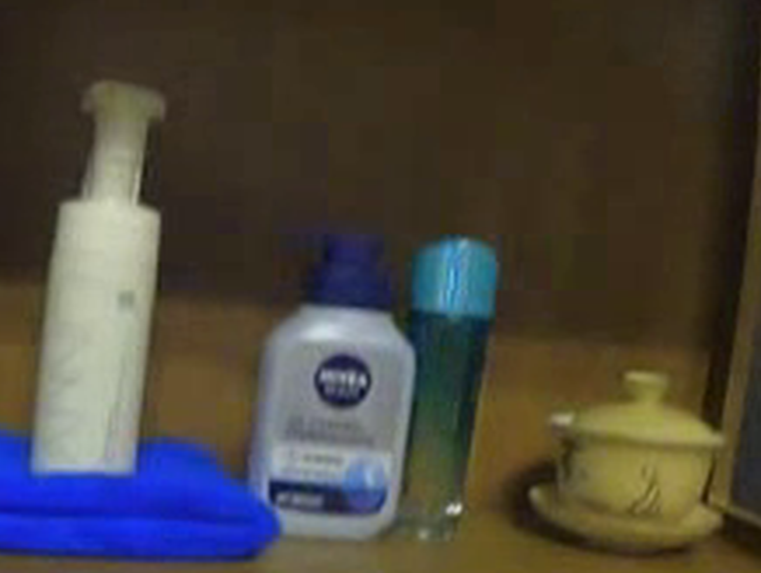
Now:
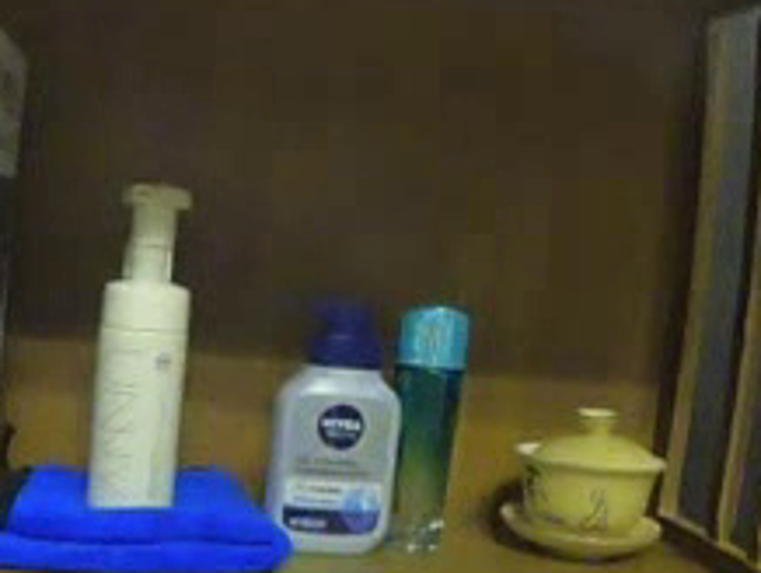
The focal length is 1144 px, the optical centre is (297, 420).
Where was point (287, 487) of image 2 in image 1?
[276, 455]
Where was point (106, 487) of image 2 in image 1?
[51, 449]
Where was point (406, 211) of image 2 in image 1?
[420, 145]
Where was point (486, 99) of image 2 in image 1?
[515, 19]
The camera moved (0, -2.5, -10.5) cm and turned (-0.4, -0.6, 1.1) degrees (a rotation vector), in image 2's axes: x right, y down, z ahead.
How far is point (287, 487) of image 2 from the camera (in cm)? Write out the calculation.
Match in image 1: (276, 455)
Lens distortion: too large to triangulate
Depth by eye ≈ 55.3 cm
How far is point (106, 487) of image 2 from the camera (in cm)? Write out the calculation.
Match in image 1: (51, 449)
Lens distortion: too large to triangulate
Depth by eye ≈ 54.7 cm
